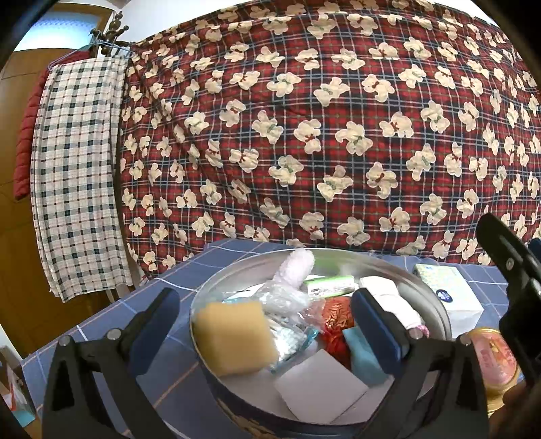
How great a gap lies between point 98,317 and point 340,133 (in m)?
0.55

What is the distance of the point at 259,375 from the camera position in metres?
0.16

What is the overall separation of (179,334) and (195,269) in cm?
18.0

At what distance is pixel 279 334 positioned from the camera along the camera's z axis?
185 mm

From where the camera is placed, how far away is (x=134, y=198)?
2.147 feet

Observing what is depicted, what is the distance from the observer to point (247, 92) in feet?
1.35

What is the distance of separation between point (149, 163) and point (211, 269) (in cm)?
47.9

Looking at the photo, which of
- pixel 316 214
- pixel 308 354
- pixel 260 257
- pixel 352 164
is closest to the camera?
pixel 308 354

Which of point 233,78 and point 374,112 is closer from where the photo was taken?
point 374,112

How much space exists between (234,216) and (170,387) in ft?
1.53

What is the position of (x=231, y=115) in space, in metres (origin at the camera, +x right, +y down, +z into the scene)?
(-0.081, -0.284, 0.446)

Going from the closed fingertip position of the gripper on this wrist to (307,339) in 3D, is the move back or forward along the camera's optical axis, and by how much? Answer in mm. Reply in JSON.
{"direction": "forward", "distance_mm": 57}

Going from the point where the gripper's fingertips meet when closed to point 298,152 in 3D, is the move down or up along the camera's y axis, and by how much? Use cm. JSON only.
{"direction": "up", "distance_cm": 20.3}

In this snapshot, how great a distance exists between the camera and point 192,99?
1.564ft

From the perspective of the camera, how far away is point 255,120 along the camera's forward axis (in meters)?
0.43

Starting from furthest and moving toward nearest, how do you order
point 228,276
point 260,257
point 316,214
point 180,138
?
point 180,138 → point 316,214 → point 260,257 → point 228,276

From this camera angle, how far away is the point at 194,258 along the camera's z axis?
442 mm

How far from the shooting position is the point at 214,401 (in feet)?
0.44

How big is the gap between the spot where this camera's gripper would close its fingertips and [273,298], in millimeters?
81

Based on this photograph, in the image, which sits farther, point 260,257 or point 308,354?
point 260,257

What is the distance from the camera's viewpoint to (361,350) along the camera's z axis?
0.15 metres

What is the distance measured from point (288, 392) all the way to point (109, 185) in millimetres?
818

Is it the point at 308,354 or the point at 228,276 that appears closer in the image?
the point at 308,354

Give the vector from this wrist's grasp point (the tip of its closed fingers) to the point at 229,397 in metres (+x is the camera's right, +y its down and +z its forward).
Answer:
(-0.021, 0.068, -0.035)

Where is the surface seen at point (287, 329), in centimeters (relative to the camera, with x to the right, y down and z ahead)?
(2.3, 9.9, 19.0)

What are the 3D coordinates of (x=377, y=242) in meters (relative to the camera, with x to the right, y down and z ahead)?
(0.260, 0.026, 0.423)

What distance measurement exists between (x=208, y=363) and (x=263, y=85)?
0.51 metres
